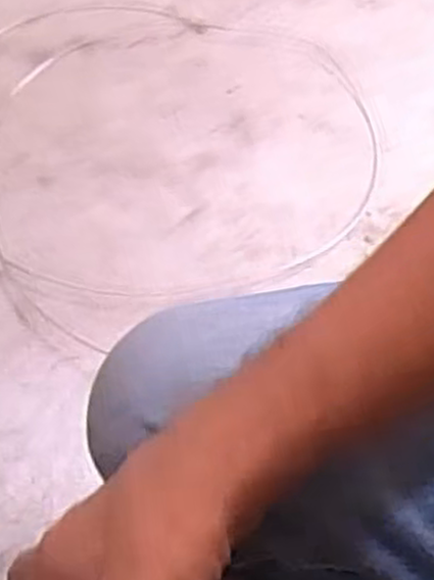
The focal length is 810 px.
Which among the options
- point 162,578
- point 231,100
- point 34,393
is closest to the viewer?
point 162,578

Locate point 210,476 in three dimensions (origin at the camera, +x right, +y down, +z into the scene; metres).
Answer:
(-0.002, 0.066, 0.288)

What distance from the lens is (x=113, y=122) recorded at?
926 millimetres

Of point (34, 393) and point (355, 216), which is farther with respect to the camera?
point (355, 216)

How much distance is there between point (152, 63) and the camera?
38.75 inches

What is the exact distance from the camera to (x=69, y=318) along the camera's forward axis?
75.4 centimetres

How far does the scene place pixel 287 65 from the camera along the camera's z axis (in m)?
0.993

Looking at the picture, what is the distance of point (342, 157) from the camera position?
923 mm

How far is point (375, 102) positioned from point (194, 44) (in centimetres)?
23.9

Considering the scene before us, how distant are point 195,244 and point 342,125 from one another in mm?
261

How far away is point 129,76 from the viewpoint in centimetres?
96.7

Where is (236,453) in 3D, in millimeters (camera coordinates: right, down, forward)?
(7, 58, 287)

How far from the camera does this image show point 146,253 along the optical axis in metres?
0.805

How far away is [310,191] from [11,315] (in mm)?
350

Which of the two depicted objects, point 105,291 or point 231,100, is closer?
point 105,291

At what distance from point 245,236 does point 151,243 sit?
0.323 feet

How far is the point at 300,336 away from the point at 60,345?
480 millimetres

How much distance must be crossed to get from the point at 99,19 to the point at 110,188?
28.4 centimetres

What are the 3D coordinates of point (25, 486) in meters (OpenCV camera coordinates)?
(-0.155, 0.159, 0.658)

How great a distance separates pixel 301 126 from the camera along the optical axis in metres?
0.937

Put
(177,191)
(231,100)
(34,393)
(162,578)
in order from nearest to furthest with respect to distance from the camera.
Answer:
(162,578), (34,393), (177,191), (231,100)

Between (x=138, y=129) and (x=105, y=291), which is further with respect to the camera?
(x=138, y=129)

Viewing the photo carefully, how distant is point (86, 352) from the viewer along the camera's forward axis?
0.738 m
